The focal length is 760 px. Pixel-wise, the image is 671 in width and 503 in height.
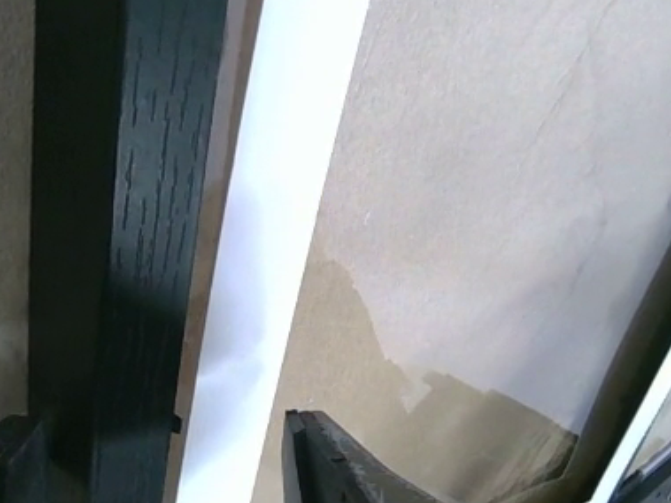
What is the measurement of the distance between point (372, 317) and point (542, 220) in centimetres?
8.5

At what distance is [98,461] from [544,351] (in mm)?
240

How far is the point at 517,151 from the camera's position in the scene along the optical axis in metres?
0.25

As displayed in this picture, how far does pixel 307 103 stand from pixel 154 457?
7.5 centimetres

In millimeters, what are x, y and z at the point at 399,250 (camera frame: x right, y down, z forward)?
(17, 0, 222)

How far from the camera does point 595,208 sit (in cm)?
30.8

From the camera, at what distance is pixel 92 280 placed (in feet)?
0.39

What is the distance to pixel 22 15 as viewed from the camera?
11.4 centimetres

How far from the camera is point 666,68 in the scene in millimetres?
295

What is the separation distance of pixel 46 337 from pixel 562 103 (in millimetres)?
180

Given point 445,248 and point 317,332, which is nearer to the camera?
point 317,332

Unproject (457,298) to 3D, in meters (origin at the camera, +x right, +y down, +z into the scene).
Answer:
(0.039, 0.016, 0.259)

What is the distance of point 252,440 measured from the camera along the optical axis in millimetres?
184

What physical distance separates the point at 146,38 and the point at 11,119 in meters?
0.03

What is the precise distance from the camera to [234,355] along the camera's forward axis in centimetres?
16.4

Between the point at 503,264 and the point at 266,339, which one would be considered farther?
the point at 503,264

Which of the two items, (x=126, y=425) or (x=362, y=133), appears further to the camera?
(x=362, y=133)

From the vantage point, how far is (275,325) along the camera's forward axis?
0.17m

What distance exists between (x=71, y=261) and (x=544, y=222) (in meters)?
0.20

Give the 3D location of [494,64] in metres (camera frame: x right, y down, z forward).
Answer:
(0.041, -0.049, 0.215)

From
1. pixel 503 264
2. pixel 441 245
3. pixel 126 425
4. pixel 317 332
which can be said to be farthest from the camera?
pixel 503 264

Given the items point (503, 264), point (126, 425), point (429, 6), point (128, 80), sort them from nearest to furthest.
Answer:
1. point (128, 80)
2. point (126, 425)
3. point (429, 6)
4. point (503, 264)

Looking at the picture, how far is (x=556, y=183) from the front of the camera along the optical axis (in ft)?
0.90
